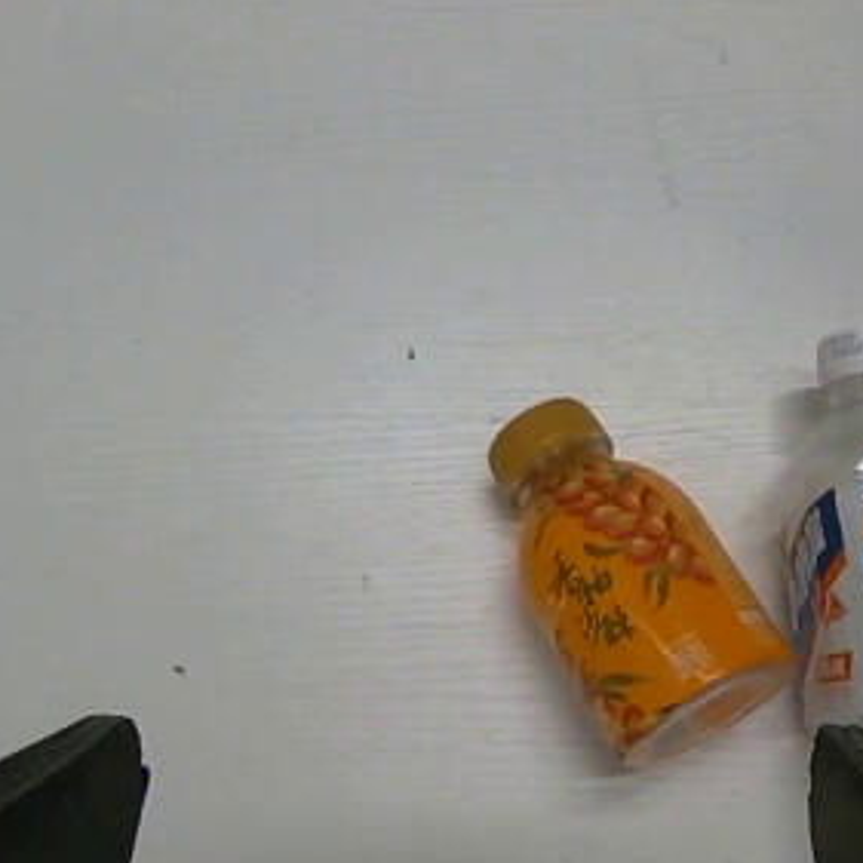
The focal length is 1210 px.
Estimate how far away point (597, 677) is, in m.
0.364
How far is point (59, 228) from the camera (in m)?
0.437
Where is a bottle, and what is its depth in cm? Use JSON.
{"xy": [661, 628], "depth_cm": 35.2}
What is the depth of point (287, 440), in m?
0.429
